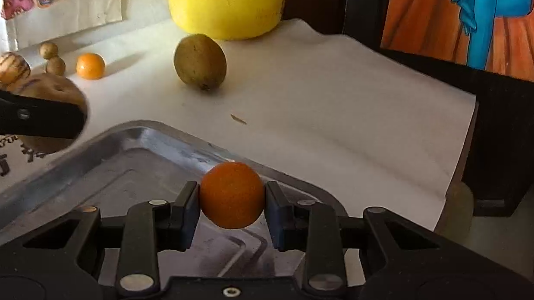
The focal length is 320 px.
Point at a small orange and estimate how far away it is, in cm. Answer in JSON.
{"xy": [231, 191], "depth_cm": 13.0}
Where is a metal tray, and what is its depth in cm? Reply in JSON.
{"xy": [136, 162], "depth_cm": 23.4}
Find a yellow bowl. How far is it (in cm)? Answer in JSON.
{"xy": [219, 8], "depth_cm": 39.1}
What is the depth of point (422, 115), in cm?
29.4
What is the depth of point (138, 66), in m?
0.381
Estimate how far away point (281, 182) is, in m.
0.197
